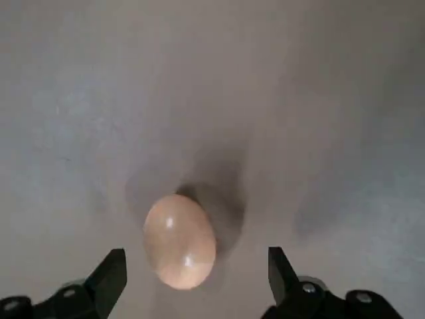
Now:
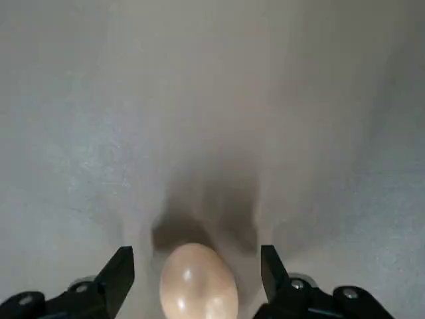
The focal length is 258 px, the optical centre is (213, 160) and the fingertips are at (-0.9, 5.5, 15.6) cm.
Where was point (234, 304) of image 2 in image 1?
[211, 254]
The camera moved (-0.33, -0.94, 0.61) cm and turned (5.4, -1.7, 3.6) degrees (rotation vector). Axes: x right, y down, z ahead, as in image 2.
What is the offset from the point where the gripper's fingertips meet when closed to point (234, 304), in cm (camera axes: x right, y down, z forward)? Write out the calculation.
Same point in image 1: (211, 254)
Lens distortion: small
Corrected for the turn = (211, 254) rotated by (-5.4, 1.7, -3.6) degrees = (226, 282)
Parallax in y = 282 - 304 = -22 px
Pixels from centre = 282 - 160 = 122 px
Depth = (focal length · move down - pixels from centre · move ahead) / parallax = (258 · (-0.94) - 122 · 0.61) / (-22) = (-242.52 - 74.42) / (-22) = -316.94 / (-22) = 14.4 cm
Right of the camera = (x - centre x) · depth / focal length = (234 - 213) · 14.4 / 258 = 1.2 cm
Down from the camera = (y - centre y) · depth / focal length = (304 - 160) · 14.4 / 258 = 8.0 cm
From the fingertips = (right, down, depth) - fingertips = (1.2, 8.0, 14.4) - (-0.9, 5.5, 15.6) = (2.1, 2.5, -1.2) cm
Between the fingers? no
